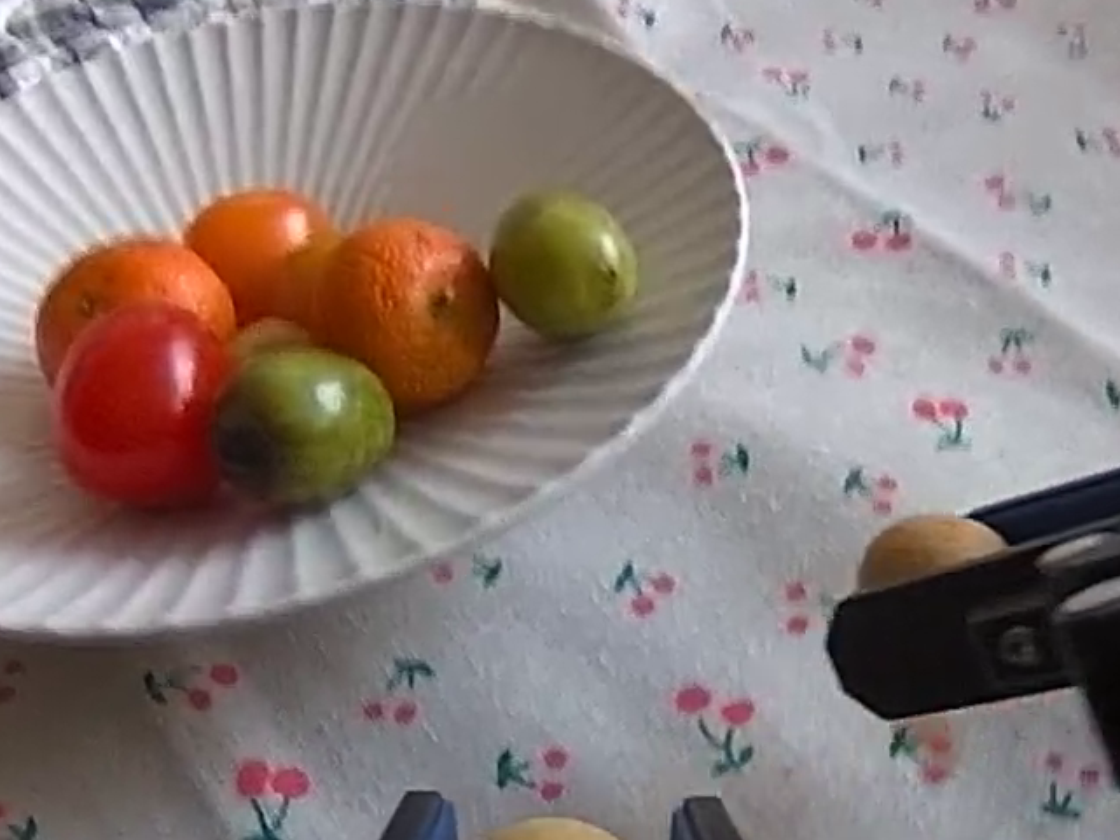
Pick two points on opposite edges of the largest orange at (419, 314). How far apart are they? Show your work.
Physical size ≈ 3.7 cm
Opposite edges: (341, 240), (480, 372)
Size in pixels = sqrt((480 - 341)^2 + (372 - 240)^2) = 192 px
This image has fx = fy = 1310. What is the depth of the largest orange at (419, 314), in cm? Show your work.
Depth = focal length * physical size / size in pixels = 1310 * 3.7 / 192 = 25.2 cm
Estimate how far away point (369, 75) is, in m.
0.324
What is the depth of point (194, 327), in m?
0.232
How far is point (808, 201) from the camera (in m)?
0.323
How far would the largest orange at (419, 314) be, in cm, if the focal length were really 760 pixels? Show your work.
Depth = focal length * physical size / size in pixels = 760 * 3.7 / 192 = 14.6 cm
